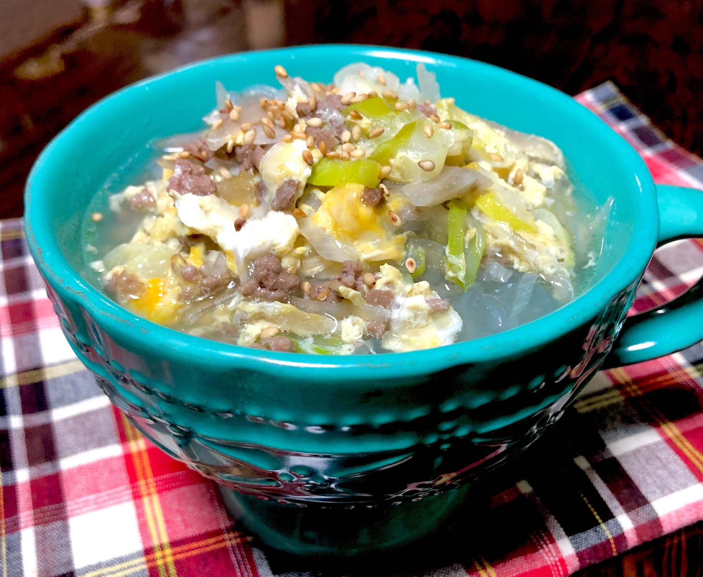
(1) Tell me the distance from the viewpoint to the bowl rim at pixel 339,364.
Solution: 15.6 cm
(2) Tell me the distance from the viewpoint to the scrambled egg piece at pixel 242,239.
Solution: 20.3 cm
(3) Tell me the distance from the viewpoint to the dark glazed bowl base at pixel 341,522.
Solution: 21.0 cm
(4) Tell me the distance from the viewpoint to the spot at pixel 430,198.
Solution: 20.4 cm
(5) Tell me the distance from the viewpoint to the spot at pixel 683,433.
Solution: 23.6 cm
